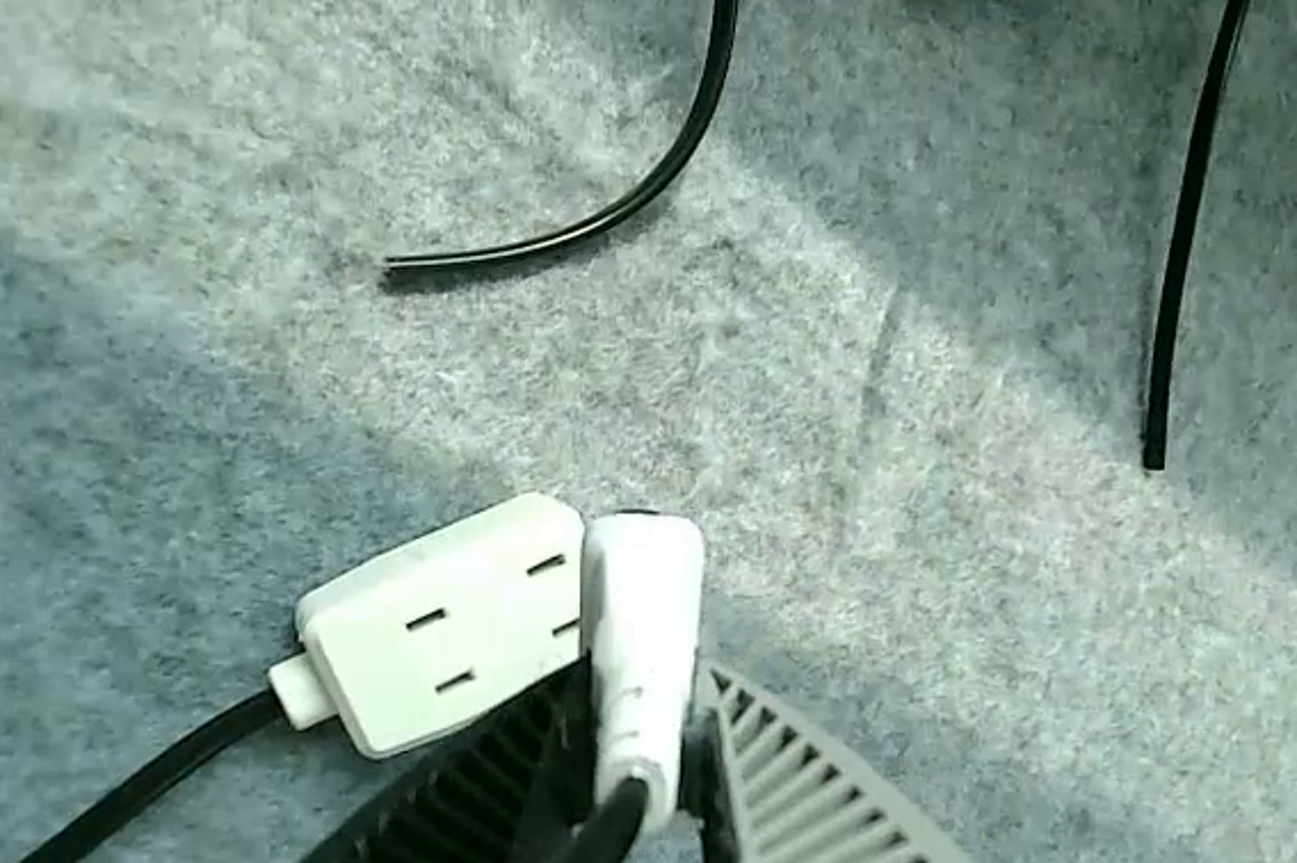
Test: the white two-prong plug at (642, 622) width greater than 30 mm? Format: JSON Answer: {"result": false}
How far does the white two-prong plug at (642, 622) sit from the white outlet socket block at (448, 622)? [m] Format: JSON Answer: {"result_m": 0.062}
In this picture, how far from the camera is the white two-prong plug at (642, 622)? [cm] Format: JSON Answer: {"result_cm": 12.1}
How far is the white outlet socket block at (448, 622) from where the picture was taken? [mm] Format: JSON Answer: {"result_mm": 173}
